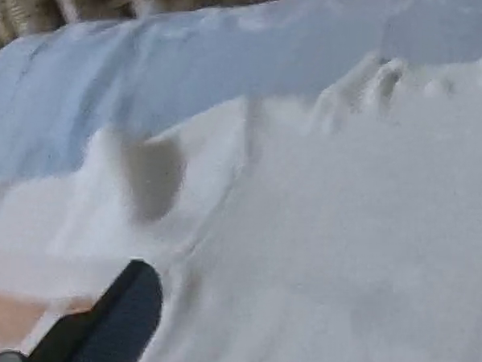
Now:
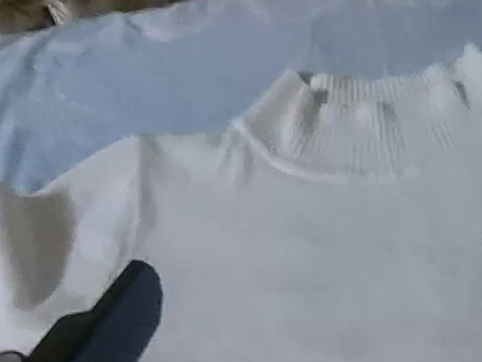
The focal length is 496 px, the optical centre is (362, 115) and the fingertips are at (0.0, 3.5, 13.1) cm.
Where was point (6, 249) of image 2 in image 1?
[125, 179]
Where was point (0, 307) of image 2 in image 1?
[116, 226]
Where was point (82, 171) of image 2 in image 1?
[192, 123]
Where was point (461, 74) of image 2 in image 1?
out of view
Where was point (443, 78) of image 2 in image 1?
out of view
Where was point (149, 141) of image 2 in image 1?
[254, 101]
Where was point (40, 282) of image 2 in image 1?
[154, 207]
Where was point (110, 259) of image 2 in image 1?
[218, 191]
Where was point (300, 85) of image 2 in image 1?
[379, 66]
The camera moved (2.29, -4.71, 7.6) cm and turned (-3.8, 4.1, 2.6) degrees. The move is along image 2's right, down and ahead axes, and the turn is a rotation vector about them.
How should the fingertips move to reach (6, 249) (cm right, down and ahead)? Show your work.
Same point in image 1: (125, 179)
Lens distortion: too large to triangulate
Depth ≈ 21.8 cm
Right of the camera ≈ -20.0 cm
Down from the camera ≈ 7.5 cm
Offset = (right, down, depth) − fingertips = (-20.0, 7.5, 21.8) − (0.0, 3.5, 13.1) = (-20.0, 4.0, 8.7) cm
Between the fingers? no
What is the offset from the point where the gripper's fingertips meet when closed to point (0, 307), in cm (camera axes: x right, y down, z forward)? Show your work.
Same point in image 1: (116, 226)
Lens distortion: too large to triangulate
Depth ≈ 20.3 cm
Right of the camera ≈ -19.9 cm
Down from the camera ≈ 10.5 cm
Offset = (right, down, depth) − fingertips = (-19.9, 10.5, 20.3) − (0.0, 3.5, 13.1) = (-19.9, 7.0, 7.2) cm
Between the fingers? no
